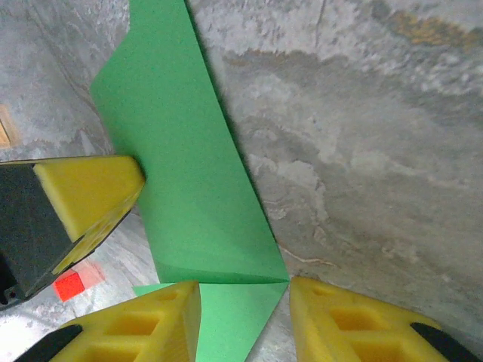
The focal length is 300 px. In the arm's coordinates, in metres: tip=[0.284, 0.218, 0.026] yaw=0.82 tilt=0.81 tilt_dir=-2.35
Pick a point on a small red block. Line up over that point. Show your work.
Small red block: at (69, 285)
Going straight down, the gripper lands at: (269, 275)
Error right in the picture ≈ -0.347 m
Error up in the picture ≈ -0.223 m
Picture right, in the arm's axes = (cos(yaw), sin(yaw)) = (cos(0.82), sin(0.82)) = (0.682, 0.731)
Picture up, in the arm's axes = (-sin(yaw), cos(yaw)) = (-0.731, 0.682)
Move = error right × picture right + error up × picture up = -0.347 × (0.682, 0.731) + (-0.223) × (-0.731, 0.682) = (-0.074, -0.406) m
Target = tip + move = (0.284, 0.218) + (-0.074, -0.406) = (0.210, -0.188) m
Distance to move = √((-0.074)² + (-0.406)²) = 0.413 m
Lined up before the move (within 0.02 m)? 0.413 ≥ 0.02, so no
